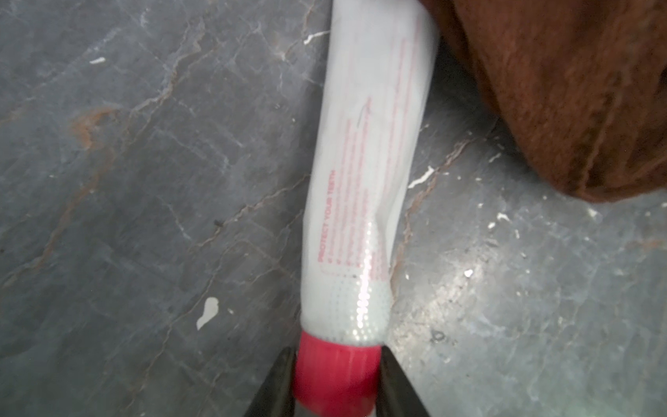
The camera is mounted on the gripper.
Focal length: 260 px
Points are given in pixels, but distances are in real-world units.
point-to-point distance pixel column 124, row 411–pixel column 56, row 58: 13.1 centimetres
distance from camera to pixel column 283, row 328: 10.1 centimetres
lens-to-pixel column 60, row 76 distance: 10.6 centimetres
